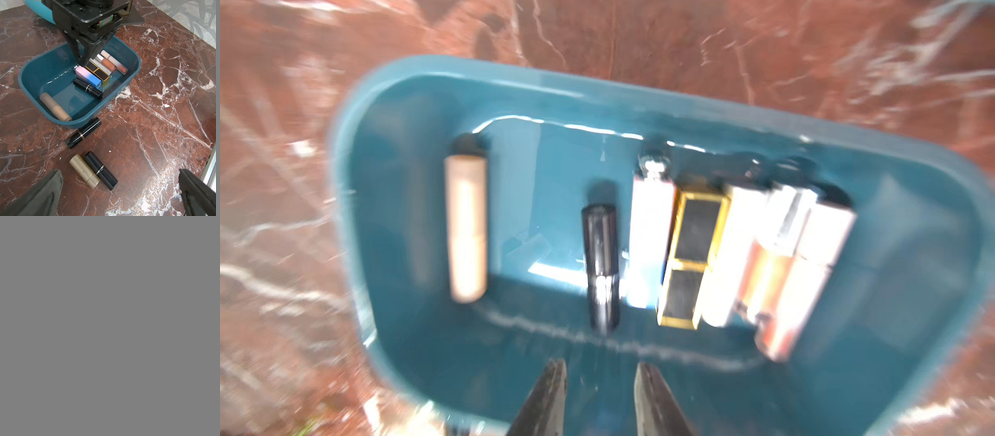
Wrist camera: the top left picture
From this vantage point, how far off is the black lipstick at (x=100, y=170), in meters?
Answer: The depth is 0.225 m.
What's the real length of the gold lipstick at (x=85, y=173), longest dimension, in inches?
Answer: Looks like 2.5 in.
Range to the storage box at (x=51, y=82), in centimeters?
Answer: It's roughly 30.1 cm from the lens.
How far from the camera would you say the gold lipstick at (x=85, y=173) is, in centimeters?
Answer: About 21.9 cm from the camera.
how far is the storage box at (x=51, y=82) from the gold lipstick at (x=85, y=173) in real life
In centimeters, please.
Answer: roughly 21.6 cm
